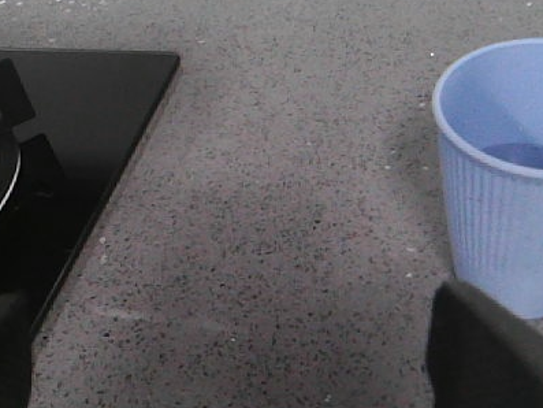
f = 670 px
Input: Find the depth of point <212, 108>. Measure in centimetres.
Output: 45.2cm
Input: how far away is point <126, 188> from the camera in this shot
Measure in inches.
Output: 16.1in
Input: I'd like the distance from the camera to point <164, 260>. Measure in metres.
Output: 0.368m
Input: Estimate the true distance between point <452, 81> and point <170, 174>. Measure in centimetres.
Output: 19.7cm
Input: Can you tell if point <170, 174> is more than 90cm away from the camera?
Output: no
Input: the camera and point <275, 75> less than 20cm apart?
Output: no
